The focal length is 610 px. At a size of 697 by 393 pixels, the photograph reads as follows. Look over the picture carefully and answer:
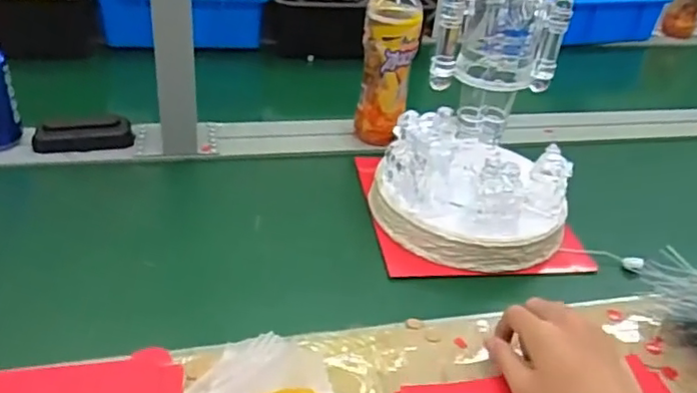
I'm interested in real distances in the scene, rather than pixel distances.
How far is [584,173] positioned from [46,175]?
1108mm

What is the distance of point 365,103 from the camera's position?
770mm

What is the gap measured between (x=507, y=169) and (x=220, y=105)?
640 mm

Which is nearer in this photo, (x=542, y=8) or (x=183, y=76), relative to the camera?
(x=542, y=8)

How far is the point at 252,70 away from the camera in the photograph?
1.075 m

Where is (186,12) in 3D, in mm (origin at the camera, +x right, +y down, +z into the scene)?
(-177, -202, 671)

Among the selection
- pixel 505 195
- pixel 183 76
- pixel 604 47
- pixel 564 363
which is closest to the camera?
pixel 564 363

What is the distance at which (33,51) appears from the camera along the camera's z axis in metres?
0.899

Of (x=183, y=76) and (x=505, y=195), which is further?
(x=183, y=76)

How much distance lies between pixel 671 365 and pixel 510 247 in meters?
0.170

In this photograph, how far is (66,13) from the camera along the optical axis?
911 mm

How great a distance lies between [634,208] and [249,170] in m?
0.966

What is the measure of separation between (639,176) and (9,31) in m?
1.225

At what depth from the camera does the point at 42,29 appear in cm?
89.4

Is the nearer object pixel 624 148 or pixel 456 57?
pixel 456 57

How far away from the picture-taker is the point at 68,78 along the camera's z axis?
0.965 meters

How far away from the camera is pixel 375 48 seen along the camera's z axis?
28.48 inches

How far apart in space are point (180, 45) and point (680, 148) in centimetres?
106.8

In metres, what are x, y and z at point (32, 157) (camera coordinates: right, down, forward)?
(-0.362, -0.044, 0.702)

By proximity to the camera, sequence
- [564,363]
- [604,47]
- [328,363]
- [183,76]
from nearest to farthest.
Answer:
[564,363], [328,363], [183,76], [604,47]

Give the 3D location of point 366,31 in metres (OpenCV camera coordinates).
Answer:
(0.021, -0.197, 0.730)

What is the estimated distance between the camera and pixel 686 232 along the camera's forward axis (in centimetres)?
129.1

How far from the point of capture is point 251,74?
1078 mm
